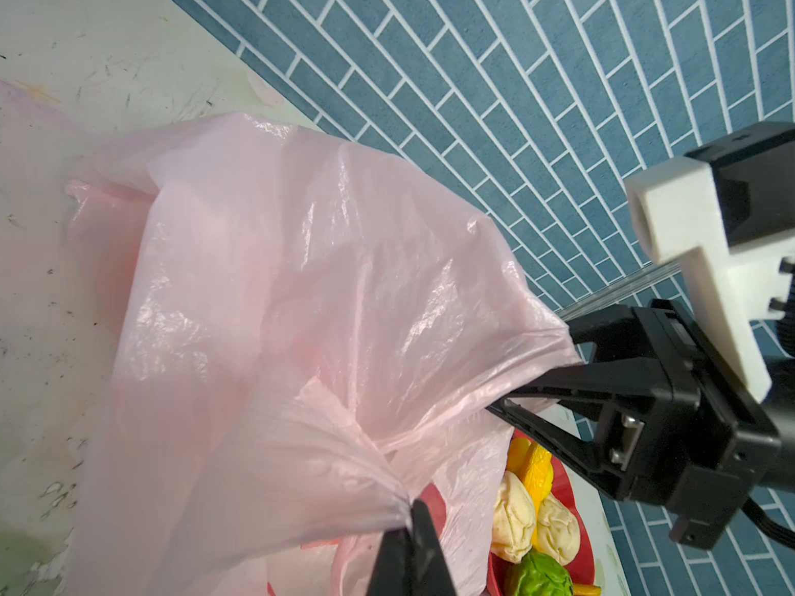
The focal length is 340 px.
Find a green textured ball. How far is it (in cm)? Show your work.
Pixel: (527, 573)
Endpoints: (507, 573), (568, 573)
Size in the image = 568 - 507 = 61 px
Actual size ≈ 6.7 cm
Distance from the camera = focal length × actual size / size in the image = 340 × 6.7 / 61 = 37.3 cm
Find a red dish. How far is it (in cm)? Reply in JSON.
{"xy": [581, 567], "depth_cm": 43.5}
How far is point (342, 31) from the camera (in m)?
0.47
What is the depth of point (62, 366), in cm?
20.1
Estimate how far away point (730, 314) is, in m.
0.13
